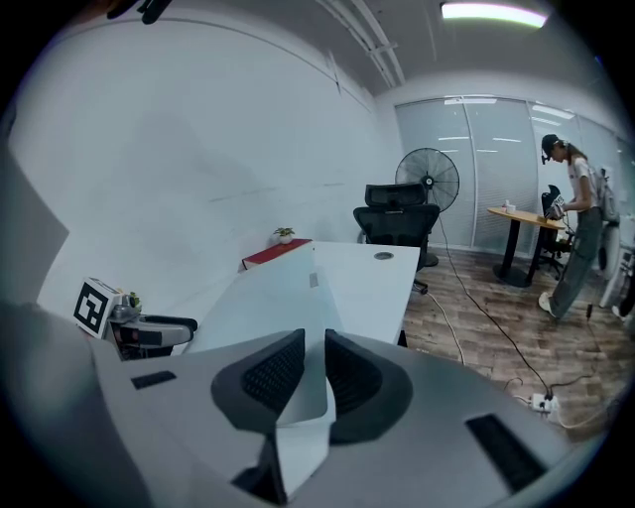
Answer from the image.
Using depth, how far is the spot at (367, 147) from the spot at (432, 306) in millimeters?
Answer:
1806mm
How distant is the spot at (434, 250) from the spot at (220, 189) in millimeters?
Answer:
2629mm
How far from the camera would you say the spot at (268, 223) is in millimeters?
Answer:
678mm
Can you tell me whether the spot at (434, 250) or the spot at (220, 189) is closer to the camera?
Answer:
the spot at (220, 189)
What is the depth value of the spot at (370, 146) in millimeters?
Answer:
1532mm
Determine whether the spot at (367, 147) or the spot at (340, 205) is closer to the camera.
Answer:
the spot at (340, 205)
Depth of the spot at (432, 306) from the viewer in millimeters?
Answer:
1094mm
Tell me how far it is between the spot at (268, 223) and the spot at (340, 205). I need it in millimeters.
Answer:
662mm
